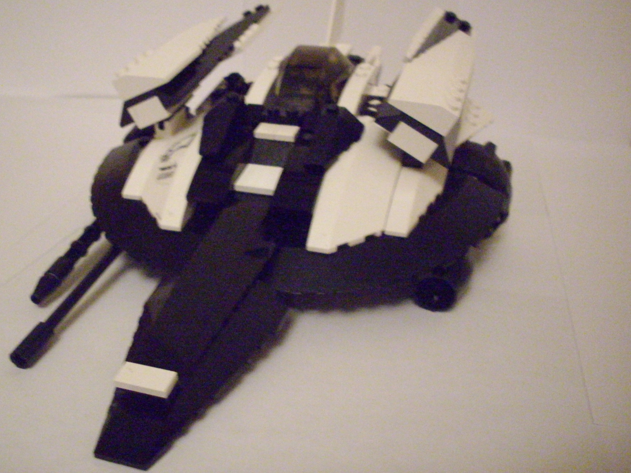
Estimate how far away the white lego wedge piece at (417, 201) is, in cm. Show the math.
Endpoints: (430, 160), (406, 236)
Actual span ≈ 3.2 cm
Apparent span = sqrt((430 - 406)^2 + (236 - 160)^2) = 80 px
Focal length ≈ 780 px
Distance from the camera = focal length * actual span / apparent span = 780 * 3.2 / 80 = 31.2 cm
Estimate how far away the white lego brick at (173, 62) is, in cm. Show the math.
Endpoints: (113, 83), (224, 19)
Actual span ≈ 5.7 cm
Apparent span = sqrt((224 - 113)^2 + (83 - 19)^2) = 128 px
Distance from the camera = focal length * actual span / apparent span = 780 * 5.7 / 128 = 34.7 cm
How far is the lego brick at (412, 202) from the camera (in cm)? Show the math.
Endpoints: (429, 160), (406, 236)
Actual span ≈ 3.1 cm
Apparent span = sqrt((429 - 406)^2 + (236 - 160)^2) = 79 px
Distance from the camera = focal length * actual span / apparent span = 780 * 3.1 / 79 = 30.6 cm
